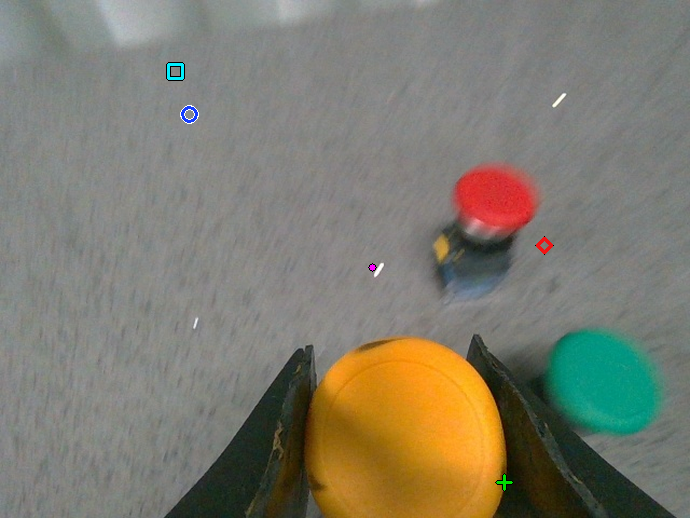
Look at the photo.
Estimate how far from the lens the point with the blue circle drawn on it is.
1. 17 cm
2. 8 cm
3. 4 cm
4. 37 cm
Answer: 4
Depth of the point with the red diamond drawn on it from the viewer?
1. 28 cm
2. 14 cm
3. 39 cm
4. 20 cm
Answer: 1
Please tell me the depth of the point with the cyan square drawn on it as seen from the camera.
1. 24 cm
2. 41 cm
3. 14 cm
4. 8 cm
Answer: 2
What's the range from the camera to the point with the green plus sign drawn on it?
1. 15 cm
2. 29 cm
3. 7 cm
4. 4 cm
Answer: 3
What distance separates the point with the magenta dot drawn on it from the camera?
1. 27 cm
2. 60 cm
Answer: 1
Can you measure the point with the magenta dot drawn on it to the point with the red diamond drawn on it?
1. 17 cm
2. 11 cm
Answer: 2
